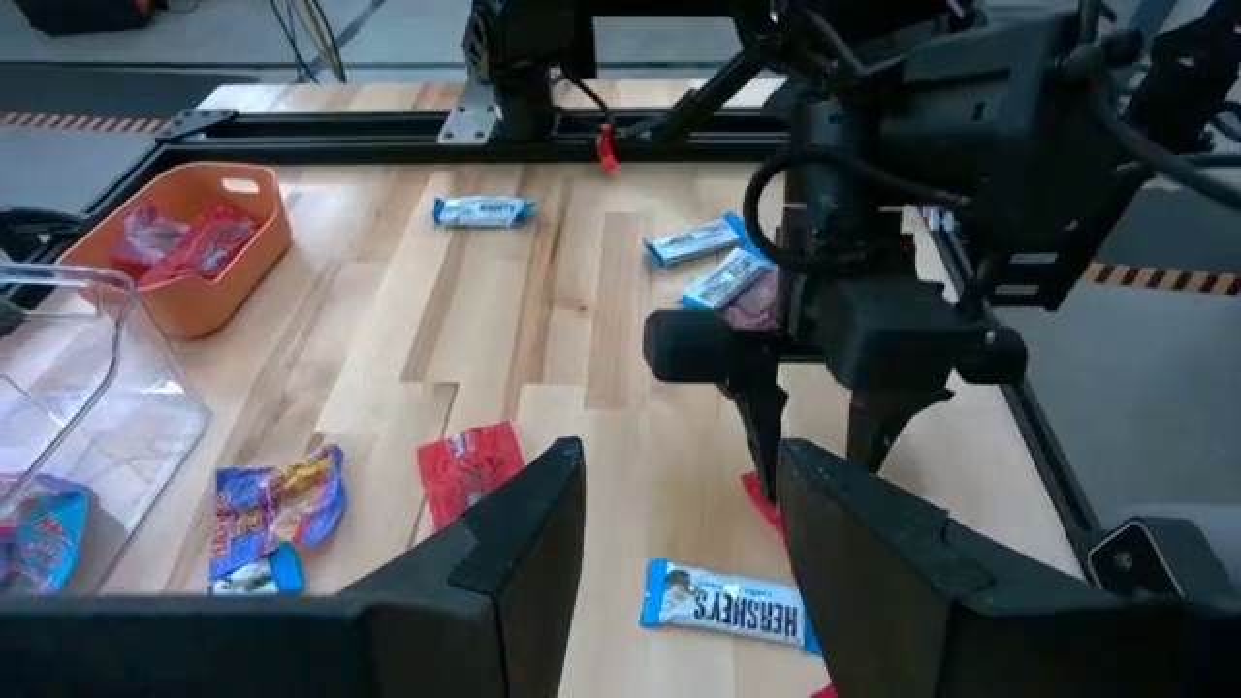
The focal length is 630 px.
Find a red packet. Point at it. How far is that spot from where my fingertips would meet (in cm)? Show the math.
Where the fingertips would meet: at (684, 464), depth ≈ 11.0 cm
Red packet: at (468, 464), depth ≈ 38.0 cm
Forward = object depth - fingertip depth = 38.0 - 11.0 = 27.0 cm
Right of the fingertips ≈ -10.6 cm
Down from the fingertips ≈ 4.7 cm
Total distance = sqrt(forward^2 + right^2 + down^2) = sqrt(27.0^2 + (-10.6)^2 + 4.7^2) = 29.4 cm
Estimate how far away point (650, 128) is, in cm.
60.1
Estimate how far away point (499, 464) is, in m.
0.38
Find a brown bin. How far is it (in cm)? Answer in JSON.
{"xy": [190, 303], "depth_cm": 44.1}
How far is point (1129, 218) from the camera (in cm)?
189.6
